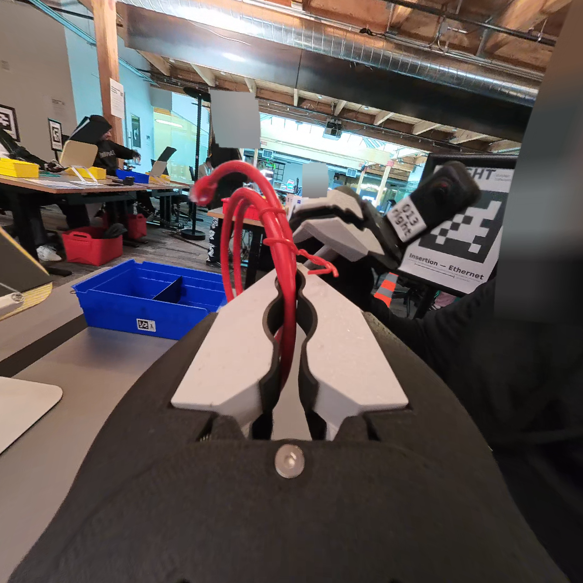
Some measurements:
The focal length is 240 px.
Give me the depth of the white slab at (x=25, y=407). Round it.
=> 37 centimetres
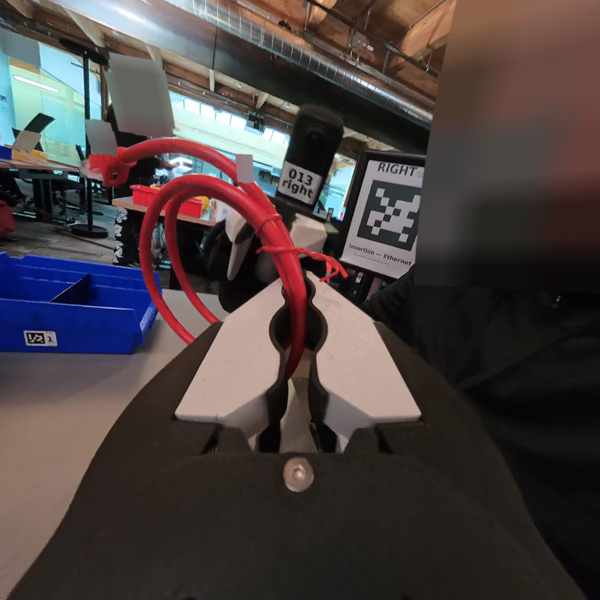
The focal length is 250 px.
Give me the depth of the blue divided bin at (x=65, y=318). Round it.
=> 41 centimetres
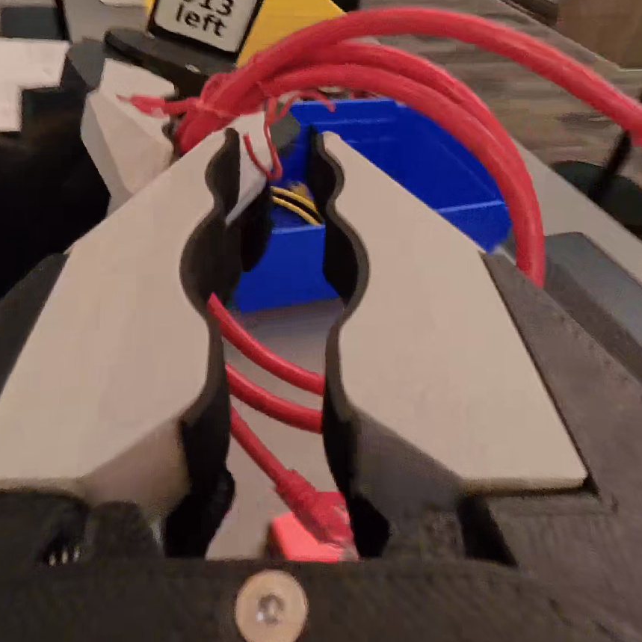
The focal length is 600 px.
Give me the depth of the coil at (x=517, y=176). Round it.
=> 13 centimetres
